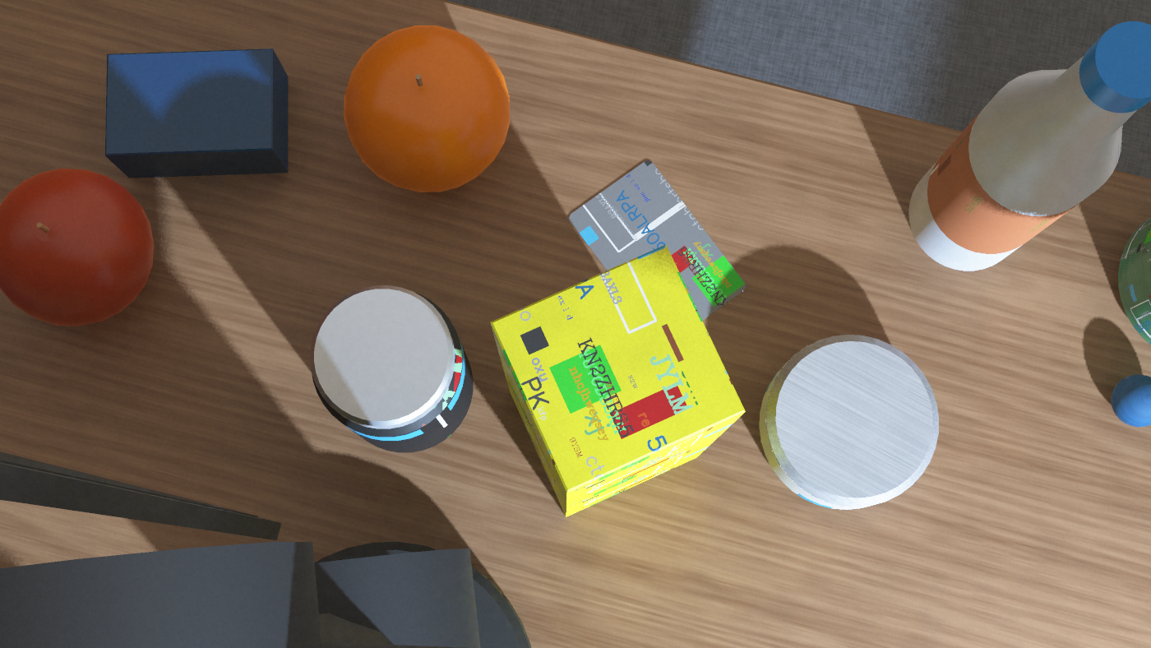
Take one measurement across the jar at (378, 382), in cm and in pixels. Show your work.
True span ≈ 6.5 cm
Edges: (340, 421), (446, 315)
Span in the image = √((446 − 340)² + (421 − 315)²) = 150 px
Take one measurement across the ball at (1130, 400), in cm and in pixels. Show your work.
True span ≈ 2.5 cm
Edges: (1130, 376), (1130, 425)
Span in the image = 425 − 376 = 49 px
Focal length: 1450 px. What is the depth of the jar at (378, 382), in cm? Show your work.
Distance = focal length × true span ÷ span in the image = 1450 × 6.5 ÷ 150 = 62.8 cm
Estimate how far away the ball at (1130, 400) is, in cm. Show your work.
Distance = focal length × true span ÷ span in the image = 1450 × 2.5 ÷ 49 = 74.0 cm
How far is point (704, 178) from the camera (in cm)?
76.7
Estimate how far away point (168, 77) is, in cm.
73.0
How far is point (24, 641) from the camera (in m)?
0.311
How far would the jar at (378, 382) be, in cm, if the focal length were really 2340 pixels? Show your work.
Distance = focal length × true span ÷ span in the image = 2340 × 6.5 ÷ 150 = 101.4 cm
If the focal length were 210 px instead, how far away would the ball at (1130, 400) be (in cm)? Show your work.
Distance = focal length × true span ÷ span in the image = 210 × 2.5 ÷ 49 = 10.7 cm
